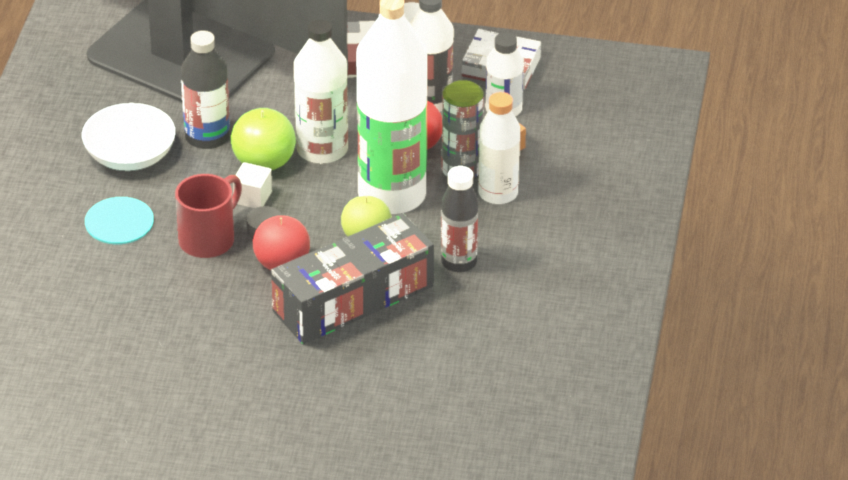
Q1. Estimate depth: the bowl at <128, 136>.
A1. 4.16 m

Q2. 8.2 m — is the point at <209, 177> closer than that to the camera?
A2. yes

Q3. I want to know how far the mug at <206, 214> is from the camera.
A3. 3.94 m

Q4. How far is it from the bowl at <128, 136> over to the bottle at <321, 97>?
A4. 0.29 m

Q5. Tell which is farther away: the point at <12, 35> or the bottle at <321, 97>.
A5. the point at <12, 35>

Q6. the depth at the point at <415, 190>?
A6. 4.04 m

Q7. How much distance separates the camera from the point at <433, 267>?
A7. 3.93 m

